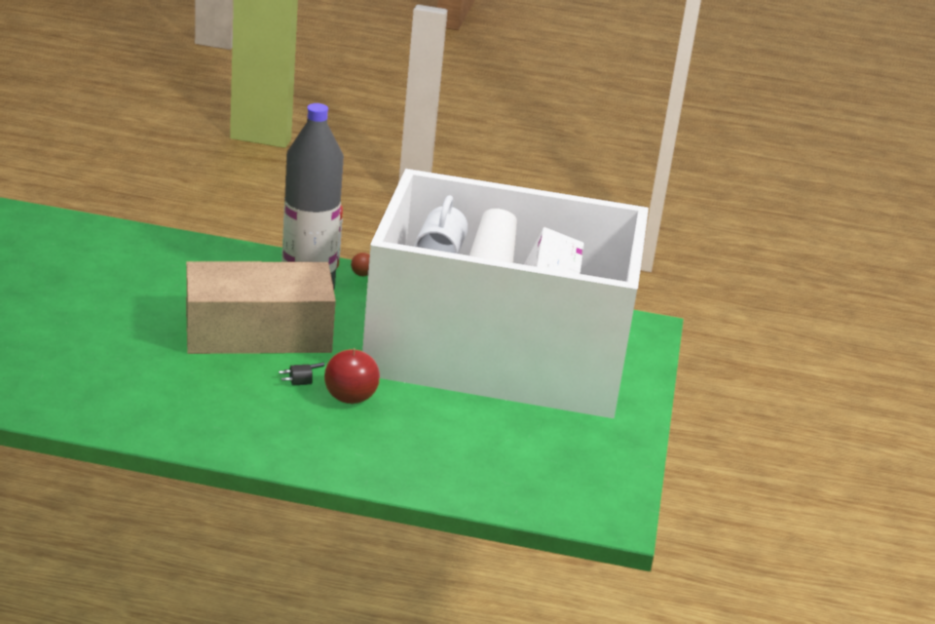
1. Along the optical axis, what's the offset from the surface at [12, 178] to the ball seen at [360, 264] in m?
-1.54
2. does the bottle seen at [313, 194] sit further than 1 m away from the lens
yes
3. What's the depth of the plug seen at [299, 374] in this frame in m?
2.27
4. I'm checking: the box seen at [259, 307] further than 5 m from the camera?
no
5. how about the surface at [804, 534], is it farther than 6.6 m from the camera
no
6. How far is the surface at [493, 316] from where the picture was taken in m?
2.24
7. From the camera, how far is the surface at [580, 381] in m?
2.27
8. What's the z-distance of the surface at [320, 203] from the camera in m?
2.42
